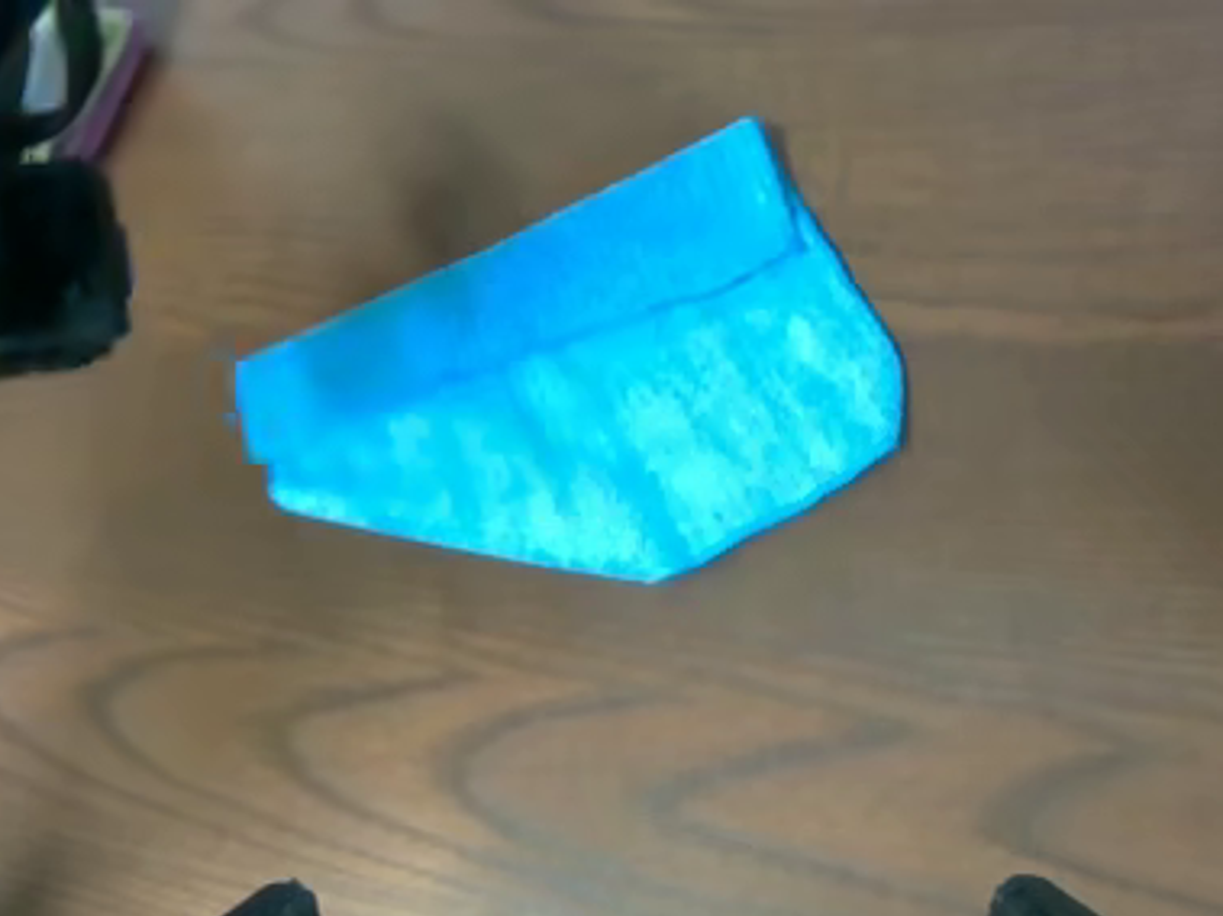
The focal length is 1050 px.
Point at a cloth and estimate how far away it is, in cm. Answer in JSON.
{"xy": [588, 404], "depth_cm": 51.0}
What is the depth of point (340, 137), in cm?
63.3
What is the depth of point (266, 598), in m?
0.53
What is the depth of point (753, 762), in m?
0.43
